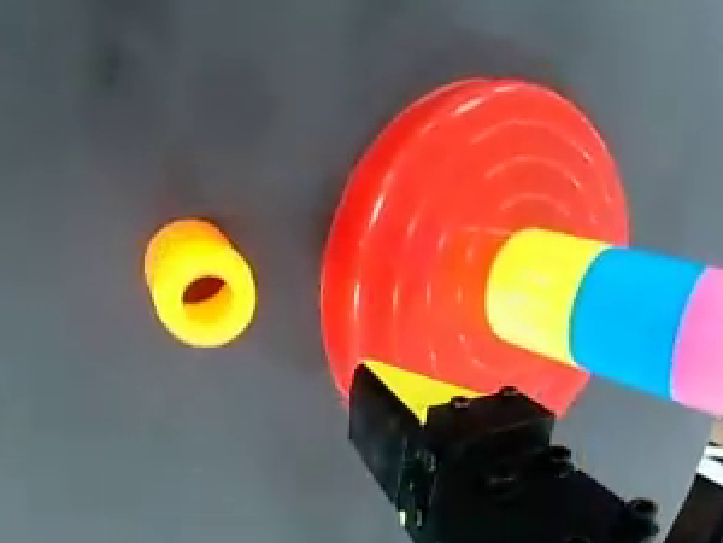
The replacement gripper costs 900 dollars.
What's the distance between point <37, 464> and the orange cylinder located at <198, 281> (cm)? It's about 11.8 cm.
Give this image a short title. Gripper Beside Colourful Plastic Objects
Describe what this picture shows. A hollow yellow-orange cylinder lies on a grey surface beside a red round base with a yellow, blue and pink striped post, with a black gripper at the bottom edge.
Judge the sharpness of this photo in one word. Soft
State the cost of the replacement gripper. 900 dollars
